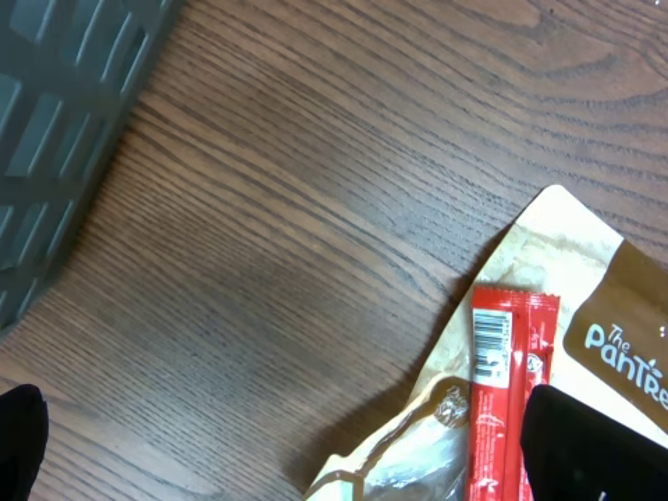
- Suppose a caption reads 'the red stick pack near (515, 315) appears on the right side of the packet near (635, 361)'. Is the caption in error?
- yes
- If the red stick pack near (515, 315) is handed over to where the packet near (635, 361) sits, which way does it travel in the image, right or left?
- right
